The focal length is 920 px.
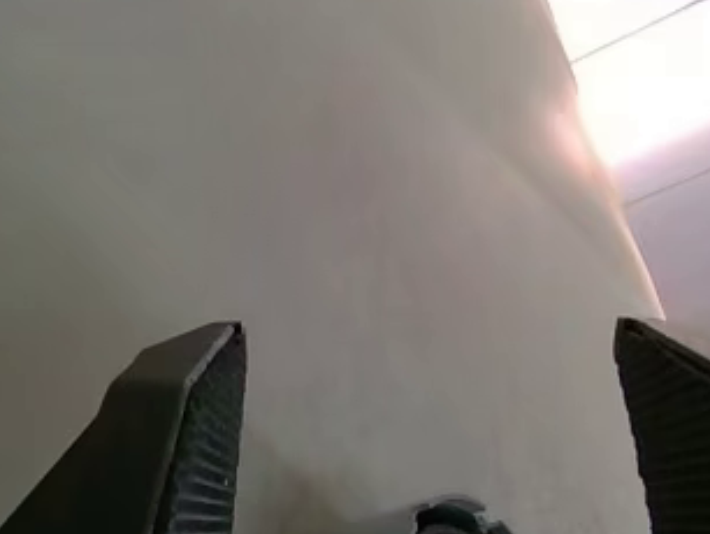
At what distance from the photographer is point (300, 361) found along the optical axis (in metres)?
0.222

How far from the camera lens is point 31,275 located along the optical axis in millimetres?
151

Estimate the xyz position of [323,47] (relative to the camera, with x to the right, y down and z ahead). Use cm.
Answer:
(-1.1, -7.6, 31.5)

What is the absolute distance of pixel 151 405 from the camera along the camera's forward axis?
0.079 metres

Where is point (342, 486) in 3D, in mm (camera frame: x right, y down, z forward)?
(-3, 52, 217)

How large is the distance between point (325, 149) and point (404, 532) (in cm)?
13.8

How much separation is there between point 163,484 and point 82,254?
102 millimetres

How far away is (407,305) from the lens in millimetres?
298

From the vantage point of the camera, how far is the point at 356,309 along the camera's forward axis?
0.262 metres

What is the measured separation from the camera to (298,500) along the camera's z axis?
0.651ft

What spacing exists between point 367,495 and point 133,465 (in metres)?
0.162

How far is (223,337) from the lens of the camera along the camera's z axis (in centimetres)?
10.4

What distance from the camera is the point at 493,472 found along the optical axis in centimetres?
30.7

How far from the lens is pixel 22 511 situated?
7.0 cm

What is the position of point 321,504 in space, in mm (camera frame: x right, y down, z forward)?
(-8, 54, 206)

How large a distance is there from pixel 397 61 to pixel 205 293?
217 mm

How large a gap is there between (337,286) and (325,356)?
2.8 centimetres
